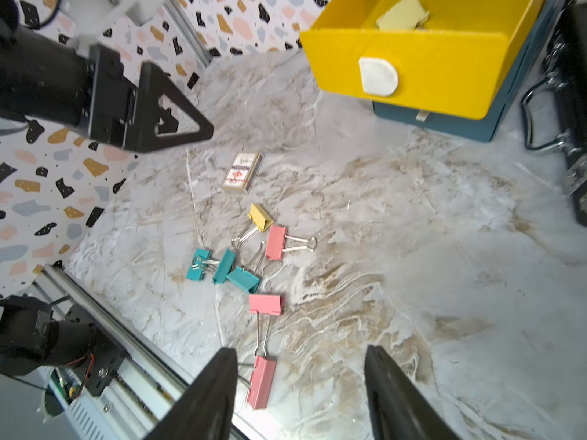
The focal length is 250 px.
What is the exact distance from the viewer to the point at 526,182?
301mm

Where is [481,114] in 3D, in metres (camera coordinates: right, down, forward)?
(0.158, -0.083, 0.201)

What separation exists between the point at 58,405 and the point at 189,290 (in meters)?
0.28

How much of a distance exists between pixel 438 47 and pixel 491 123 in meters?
0.20

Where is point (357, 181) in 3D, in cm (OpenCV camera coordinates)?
(10.4, -5.9, 39.9)

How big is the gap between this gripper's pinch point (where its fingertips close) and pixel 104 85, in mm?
219

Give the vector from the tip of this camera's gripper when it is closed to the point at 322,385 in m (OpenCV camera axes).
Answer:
(0.031, 0.133, 0.198)

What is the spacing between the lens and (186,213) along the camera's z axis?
52.3 centimetres

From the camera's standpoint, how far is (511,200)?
11.76 inches

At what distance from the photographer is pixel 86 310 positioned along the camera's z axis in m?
0.51

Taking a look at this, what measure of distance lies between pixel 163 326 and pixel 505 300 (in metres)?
0.48

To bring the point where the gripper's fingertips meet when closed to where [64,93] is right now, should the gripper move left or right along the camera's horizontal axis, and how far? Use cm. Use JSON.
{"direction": "left", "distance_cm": 17.0}

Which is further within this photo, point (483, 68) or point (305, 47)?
point (305, 47)

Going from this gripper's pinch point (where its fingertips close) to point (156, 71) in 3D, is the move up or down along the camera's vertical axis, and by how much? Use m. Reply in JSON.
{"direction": "up", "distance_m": 0.159}

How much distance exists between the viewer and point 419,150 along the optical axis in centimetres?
38.0

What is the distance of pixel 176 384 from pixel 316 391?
215 mm

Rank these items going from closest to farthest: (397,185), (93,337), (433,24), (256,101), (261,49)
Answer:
(433,24) < (397,185) < (93,337) < (256,101) < (261,49)

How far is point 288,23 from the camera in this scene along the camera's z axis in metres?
0.63

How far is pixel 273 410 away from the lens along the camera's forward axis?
0.30 m

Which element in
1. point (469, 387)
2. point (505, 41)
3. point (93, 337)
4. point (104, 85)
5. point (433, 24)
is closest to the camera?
point (505, 41)

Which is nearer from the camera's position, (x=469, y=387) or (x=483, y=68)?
(x=483, y=68)

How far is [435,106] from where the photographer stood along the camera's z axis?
0.22 metres

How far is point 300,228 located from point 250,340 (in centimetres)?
16.9

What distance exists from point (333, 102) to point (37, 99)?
0.45m

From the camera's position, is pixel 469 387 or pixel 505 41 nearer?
pixel 505 41

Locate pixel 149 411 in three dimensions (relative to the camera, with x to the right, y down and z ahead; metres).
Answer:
(-0.208, 0.259, 0.365)

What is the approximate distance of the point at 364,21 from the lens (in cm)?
30.4
